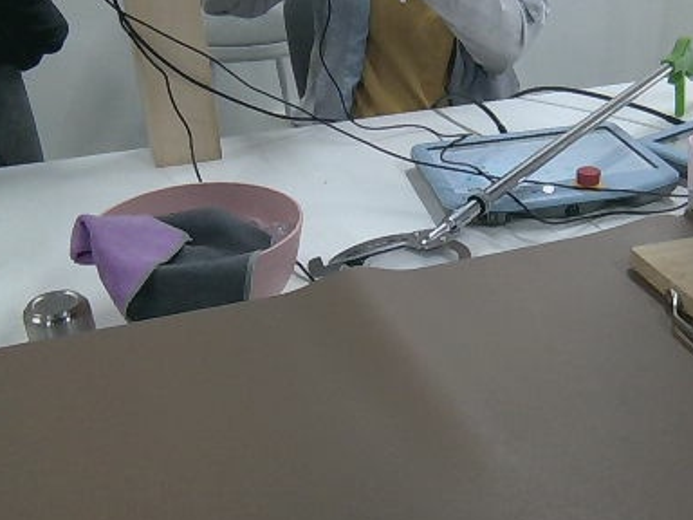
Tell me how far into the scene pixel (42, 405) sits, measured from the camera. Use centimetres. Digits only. 54.0
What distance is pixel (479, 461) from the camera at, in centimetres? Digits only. 46.8
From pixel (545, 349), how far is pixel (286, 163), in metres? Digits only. 0.691
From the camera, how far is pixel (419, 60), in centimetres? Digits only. 150.5
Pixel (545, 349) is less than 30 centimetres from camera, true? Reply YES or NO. NO
